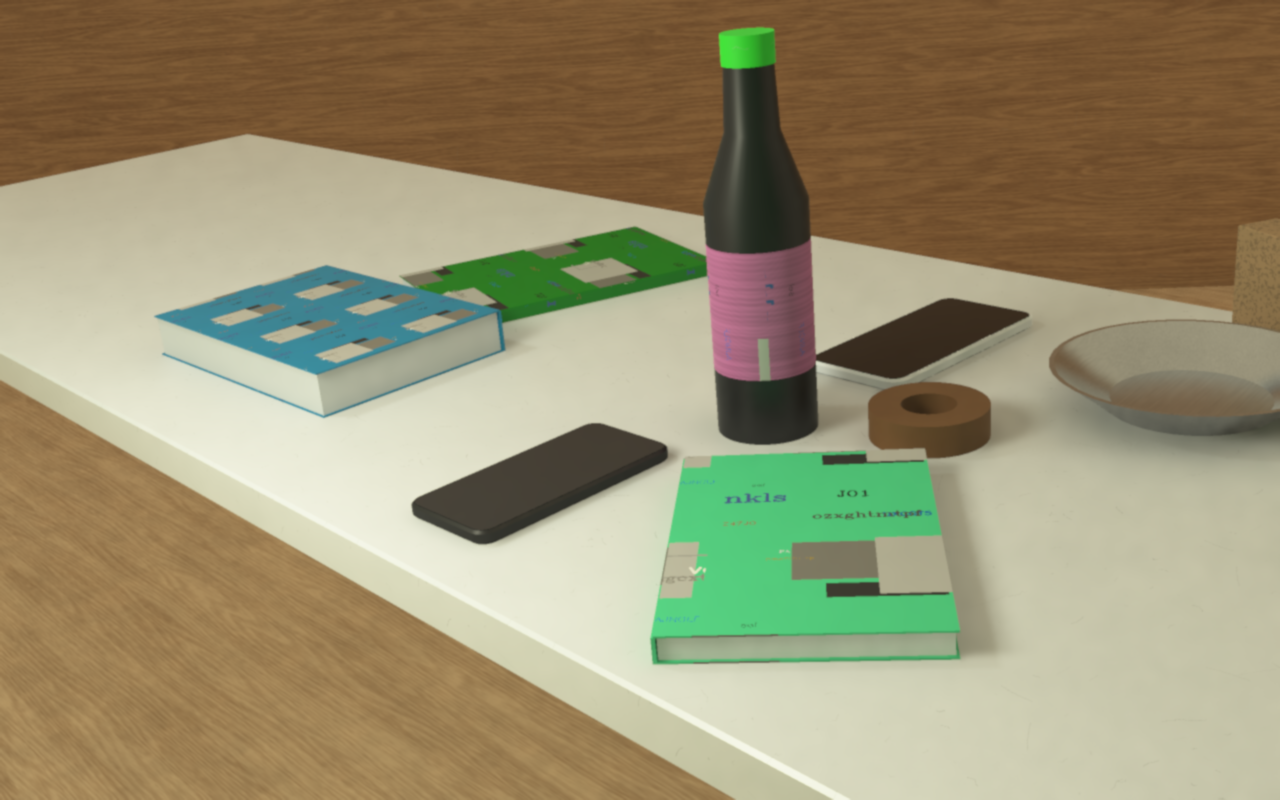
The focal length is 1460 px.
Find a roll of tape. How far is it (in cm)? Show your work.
Position in the image: (930, 418)
Opposite edges: (868, 420), (990, 420)
Apparent size = 990 - 868 = 122 px
True size ≈ 6.7 cm
Distance = focal length · true size / apparent size = 1460 · 6.7 / 122 = 80.2 cm
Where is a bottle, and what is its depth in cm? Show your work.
Position in the image: (759, 258)
Opposite edges: (705, 238), (810, 234)
Apparent size = √((810 - 705)² + (238 - 234)²) = 105 px
True size ≈ 5.9 cm
Distance = focal length · true size / apparent size = 1460 · 5.9 / 105 = 82.0 cm
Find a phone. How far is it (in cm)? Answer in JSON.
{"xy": [921, 343], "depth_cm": 96.1}
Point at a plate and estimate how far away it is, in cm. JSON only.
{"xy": [1177, 374], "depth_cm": 88.4}
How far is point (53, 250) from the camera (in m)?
1.443
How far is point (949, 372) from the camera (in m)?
0.930
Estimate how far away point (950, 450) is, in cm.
80.8
